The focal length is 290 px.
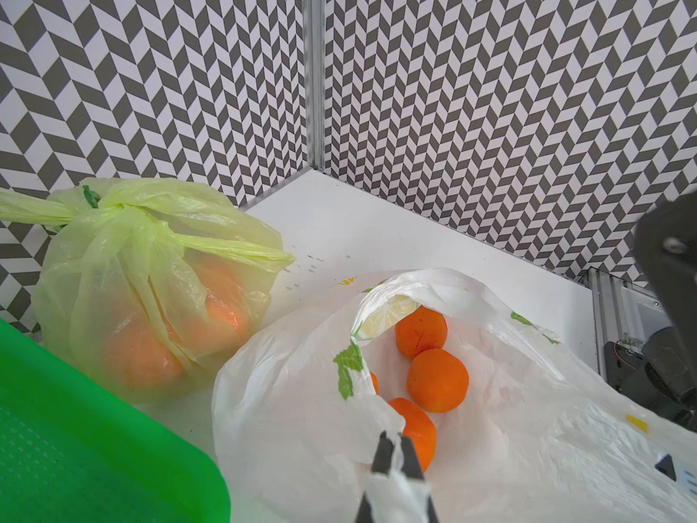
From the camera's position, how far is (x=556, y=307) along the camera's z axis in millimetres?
515

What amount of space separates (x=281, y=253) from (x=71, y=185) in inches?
10.27

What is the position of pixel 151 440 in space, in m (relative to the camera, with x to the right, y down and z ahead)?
(-0.157, 0.135, 0.245)

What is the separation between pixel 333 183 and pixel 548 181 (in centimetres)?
46.2

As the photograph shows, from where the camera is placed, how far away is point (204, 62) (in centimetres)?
47.7

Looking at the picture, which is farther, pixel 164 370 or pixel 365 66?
pixel 365 66

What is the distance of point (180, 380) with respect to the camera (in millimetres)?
338

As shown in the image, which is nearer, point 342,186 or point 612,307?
point 612,307

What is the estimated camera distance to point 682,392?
0.284 m

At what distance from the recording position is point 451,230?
0.635 m

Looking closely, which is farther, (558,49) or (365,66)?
(365,66)

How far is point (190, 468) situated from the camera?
0.233 metres

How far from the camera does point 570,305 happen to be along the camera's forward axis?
0.523m

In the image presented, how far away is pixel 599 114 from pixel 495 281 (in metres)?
0.307

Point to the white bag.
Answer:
(289, 384)

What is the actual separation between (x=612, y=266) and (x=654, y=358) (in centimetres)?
30.6

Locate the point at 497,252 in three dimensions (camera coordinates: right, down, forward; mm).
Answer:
(325, -18, 607)

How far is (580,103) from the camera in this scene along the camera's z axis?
46.1 centimetres
